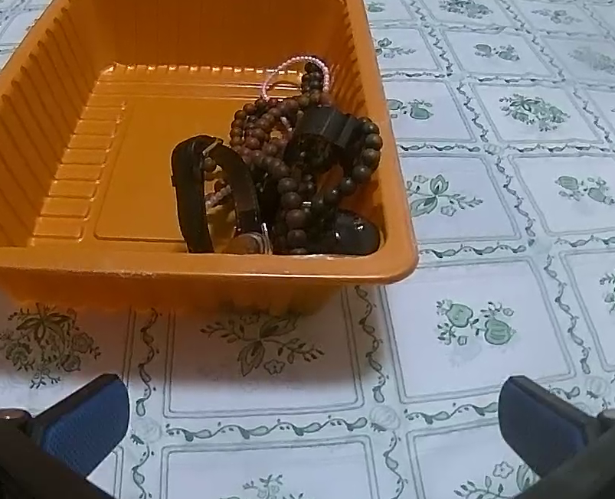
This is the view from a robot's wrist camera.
Operator: Point (256, 197) vs point (212, 63): is the first one farther from the camera? Answer yes or no.
Robot: no
Operator: the depth at point (410, 416)? Tell me briefly.
Robot: Close to 22.6 centimeters.
Operator: If you stretched a string from point (482, 172) straight to point (410, 416), how long would it be? Tell me briefly.
Robot: Approximately 16.8 centimeters.
